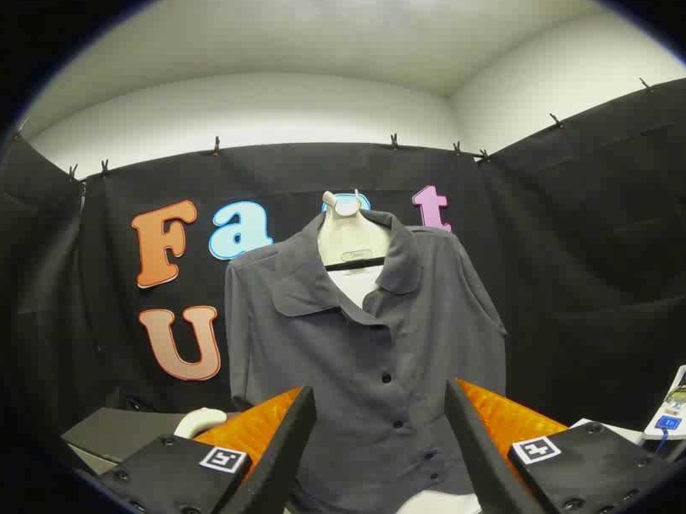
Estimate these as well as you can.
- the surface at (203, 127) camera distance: 1376 millimetres
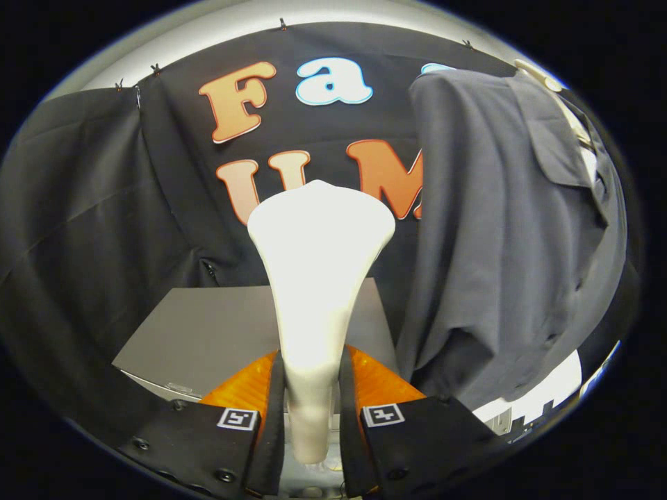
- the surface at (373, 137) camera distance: 649 millimetres
